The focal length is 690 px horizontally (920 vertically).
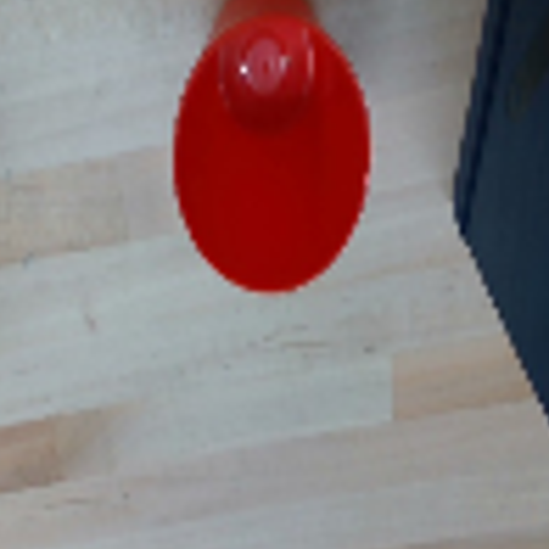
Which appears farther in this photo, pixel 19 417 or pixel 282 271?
pixel 19 417

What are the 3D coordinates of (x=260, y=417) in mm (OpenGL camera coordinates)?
(-8, -64, -412)

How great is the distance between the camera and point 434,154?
0.362 m

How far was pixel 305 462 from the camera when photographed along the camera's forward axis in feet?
1.398

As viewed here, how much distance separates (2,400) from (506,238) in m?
0.279

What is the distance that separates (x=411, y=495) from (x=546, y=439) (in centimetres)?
8.4

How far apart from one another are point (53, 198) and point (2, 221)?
0.028 metres

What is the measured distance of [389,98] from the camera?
35.0 centimetres

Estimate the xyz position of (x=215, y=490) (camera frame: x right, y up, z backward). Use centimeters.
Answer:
(-3.7, -10.0, -42.8)

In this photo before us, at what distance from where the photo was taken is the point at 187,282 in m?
0.375

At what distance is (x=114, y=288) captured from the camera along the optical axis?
0.374 metres

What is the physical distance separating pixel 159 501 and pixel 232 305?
114 mm

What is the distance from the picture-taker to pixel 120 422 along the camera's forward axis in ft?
1.329

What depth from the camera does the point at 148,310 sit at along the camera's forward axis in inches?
14.98

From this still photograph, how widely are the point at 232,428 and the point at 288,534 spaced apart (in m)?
0.072

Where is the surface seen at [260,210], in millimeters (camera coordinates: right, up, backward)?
(-6, 21, -300)

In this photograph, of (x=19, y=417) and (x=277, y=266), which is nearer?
(x=277, y=266)

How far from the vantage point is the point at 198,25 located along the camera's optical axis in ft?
1.078

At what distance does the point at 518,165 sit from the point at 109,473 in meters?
0.267

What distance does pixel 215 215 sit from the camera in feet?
0.929

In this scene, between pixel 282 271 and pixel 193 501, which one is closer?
pixel 282 271
